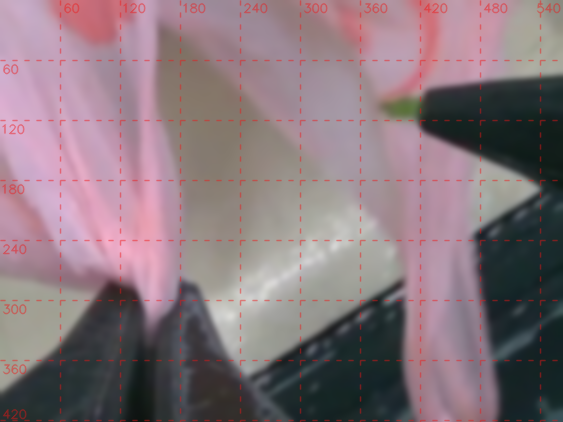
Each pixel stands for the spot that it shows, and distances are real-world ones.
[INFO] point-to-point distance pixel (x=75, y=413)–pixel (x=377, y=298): 425 mm.
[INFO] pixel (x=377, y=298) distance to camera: 505 mm.
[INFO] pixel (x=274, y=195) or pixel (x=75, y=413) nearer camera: Pixel (x=75, y=413).
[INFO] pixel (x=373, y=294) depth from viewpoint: 504 mm.
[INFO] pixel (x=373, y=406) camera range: 502 mm.
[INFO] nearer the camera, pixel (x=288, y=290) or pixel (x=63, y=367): Pixel (x=63, y=367).
